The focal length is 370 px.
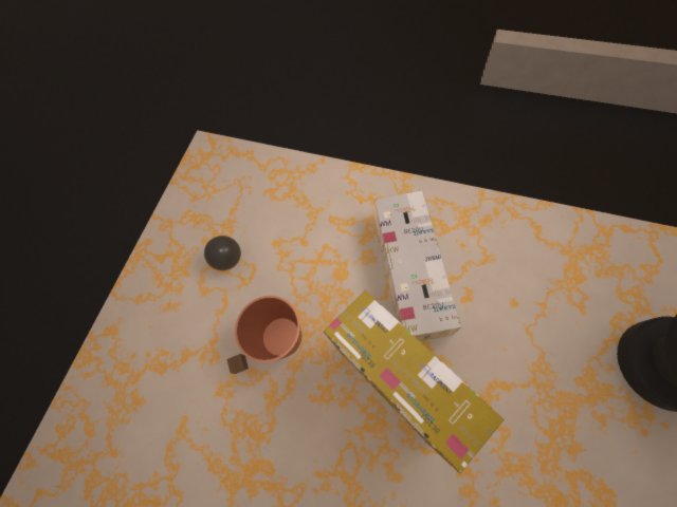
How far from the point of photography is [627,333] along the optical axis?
0.49m

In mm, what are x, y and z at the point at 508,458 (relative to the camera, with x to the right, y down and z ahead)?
(218, 264, 469)

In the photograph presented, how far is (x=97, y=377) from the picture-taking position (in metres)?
0.56

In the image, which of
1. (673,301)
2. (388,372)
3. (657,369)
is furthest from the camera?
(673,301)

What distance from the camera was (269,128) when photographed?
1.59 m

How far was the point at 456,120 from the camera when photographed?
150.5 centimetres

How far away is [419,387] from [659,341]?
0.36m

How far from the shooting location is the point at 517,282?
0.55 metres

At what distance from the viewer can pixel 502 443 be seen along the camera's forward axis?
0.48 m

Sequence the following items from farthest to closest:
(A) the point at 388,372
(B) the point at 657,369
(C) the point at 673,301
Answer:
(C) the point at 673,301 > (B) the point at 657,369 > (A) the point at 388,372

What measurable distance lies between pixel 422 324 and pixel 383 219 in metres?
0.16

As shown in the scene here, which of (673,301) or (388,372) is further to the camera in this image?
(673,301)

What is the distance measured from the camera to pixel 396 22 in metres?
1.75

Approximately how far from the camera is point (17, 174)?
64.27 inches

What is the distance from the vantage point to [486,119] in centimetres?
149.3

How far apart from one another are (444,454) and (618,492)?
0.31m

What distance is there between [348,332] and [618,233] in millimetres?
483

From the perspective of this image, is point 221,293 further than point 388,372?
Yes

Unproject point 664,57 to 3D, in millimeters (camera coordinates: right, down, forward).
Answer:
(1129, -679, 1264)

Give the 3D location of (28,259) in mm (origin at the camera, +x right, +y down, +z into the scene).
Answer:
(-1243, 23, 1464)

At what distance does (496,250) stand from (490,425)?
0.33 metres

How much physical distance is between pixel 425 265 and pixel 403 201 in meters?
0.10
